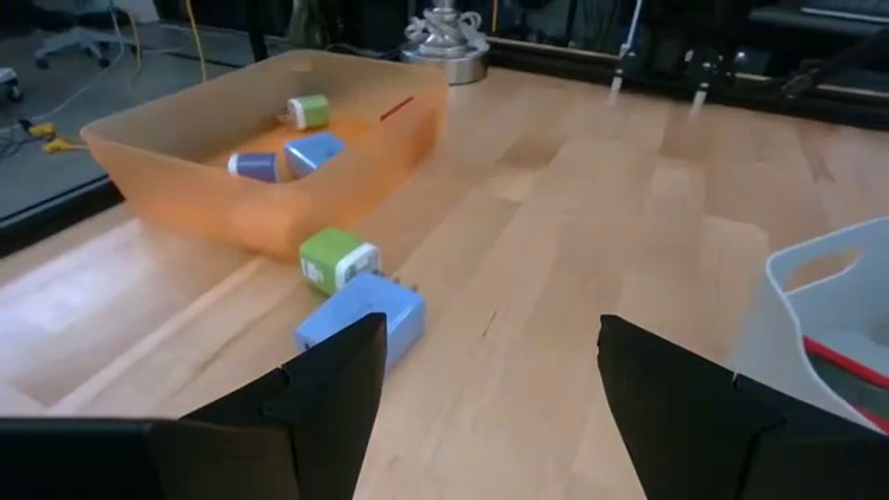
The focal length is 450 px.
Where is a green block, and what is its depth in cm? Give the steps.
Location: (338, 256)
Opposite edges: (303, 274), (365, 243)
Size in the image = √((365 - 303)² + (274 - 243)²) = 69 px
True size ≈ 4.3 cm
Depth = focal length · true size / size in the image = 450 · 4.3 / 69 = 28.0 cm
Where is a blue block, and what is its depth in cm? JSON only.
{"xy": [368, 293], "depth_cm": 24.9}
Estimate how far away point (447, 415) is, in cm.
22.2
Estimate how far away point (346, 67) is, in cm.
47.7
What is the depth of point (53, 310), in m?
0.267
